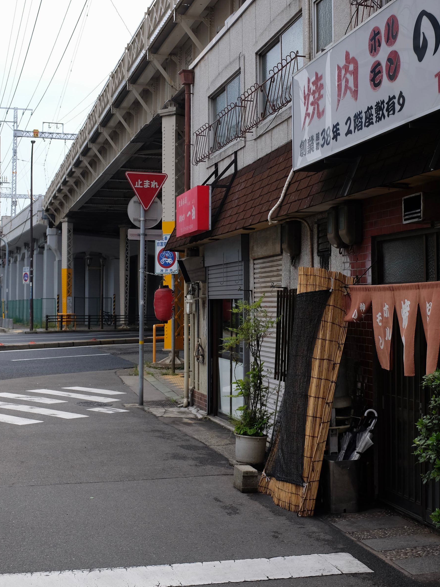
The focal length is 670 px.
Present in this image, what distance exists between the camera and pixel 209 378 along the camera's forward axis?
1188cm

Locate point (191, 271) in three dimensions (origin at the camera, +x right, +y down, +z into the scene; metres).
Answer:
(-0.56, -0.41, 12.76)

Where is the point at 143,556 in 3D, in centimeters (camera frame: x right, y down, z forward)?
(-59, 201, 517)

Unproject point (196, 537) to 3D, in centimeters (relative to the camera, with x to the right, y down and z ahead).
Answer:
(-20, 204, 567)

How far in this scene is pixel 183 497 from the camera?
6.89 meters

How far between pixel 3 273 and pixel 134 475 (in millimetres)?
67544

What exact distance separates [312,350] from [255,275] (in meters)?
3.61

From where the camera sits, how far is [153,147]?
24.7 meters

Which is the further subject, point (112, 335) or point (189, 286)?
point (112, 335)

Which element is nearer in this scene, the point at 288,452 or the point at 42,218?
the point at 288,452

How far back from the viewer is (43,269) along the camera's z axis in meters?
50.8

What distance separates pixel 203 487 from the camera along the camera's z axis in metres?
7.29

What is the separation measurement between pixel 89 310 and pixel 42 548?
44.8m

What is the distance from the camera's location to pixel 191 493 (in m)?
7.04

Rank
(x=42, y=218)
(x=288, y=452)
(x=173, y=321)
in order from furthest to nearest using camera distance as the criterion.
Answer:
(x=42, y=218)
(x=173, y=321)
(x=288, y=452)

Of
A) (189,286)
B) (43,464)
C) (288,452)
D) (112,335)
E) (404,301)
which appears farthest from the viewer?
(112,335)

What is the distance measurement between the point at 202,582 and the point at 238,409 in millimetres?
3556

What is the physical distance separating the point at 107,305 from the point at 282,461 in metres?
44.1

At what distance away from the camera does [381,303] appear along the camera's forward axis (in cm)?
595

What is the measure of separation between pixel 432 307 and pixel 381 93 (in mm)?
1783

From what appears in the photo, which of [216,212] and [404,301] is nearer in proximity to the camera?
[404,301]

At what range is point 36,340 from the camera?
1289 inches

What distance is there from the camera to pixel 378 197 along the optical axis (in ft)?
21.5
